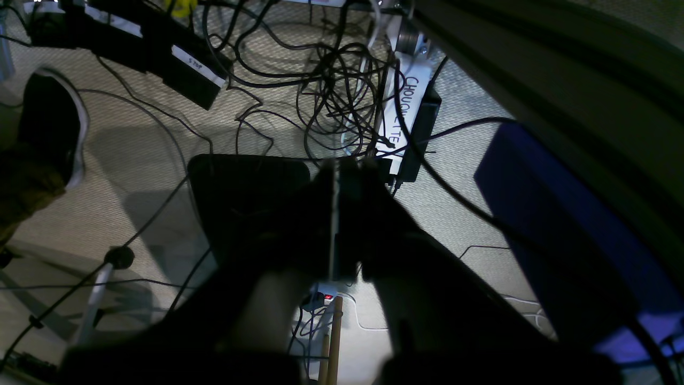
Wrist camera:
Is the point at <242, 87> further away from the camera than the point at <87, 291>? -> no
Who's closer to the camera, the point at <126, 92> or the point at <490, 245>? -> the point at <126, 92>
Estimate the distance from the camera to the labelled black box located at <414, 107>. -> 19.2 inches
What's the distance from my viewpoint to the point at <22, 204>? -> 22.8 inches
What's the distance from my viewpoint to the point at <349, 53>? -> 18.1 inches
Judging from the image, how far is the point at <242, 87> from the labelled black box located at <414, 107>? -> 11.8 inches
Check whether the distance from the camera to the point at <59, 73> exceeds 10 inches. -> yes
Using depth, how far is the point at <349, 53> from the point at <22, 204>? -> 28.4 inches
